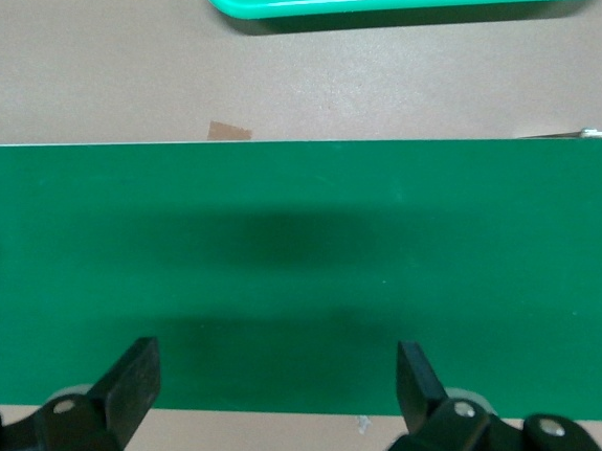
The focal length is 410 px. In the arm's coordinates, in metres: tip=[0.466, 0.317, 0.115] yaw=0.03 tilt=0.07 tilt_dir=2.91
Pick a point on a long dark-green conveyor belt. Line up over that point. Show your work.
Long dark-green conveyor belt: pixel (279, 264)
Spot straight below the gripper: (293, 307)
Gap right in the image ≈ -0.007 m
Gap up in the image ≈ 0.023 m
Image right, in the arm's axes = (cos(yaw), sin(yaw)) = (cos(0.03), sin(0.03)) = (1.000, 0.030)
Image up, in the arm's axes = (-sin(yaw), cos(yaw)) = (-0.030, 1.000)
Move = gap right · image right + gap up · image up = -0.007 · (1.000, 0.030) + 0.023 · (-0.030, 1.000) = (-0.008, 0.023) m
Goal = tip + move = (0.466, 0.317) + (-0.008, 0.023) = (0.458, 0.340) m
Distance to move = √((-0.008)² + 0.023²) = 0.024 m
Lined up to begin with (within 0.02 m)? 0.024 ≥ 0.02, so no
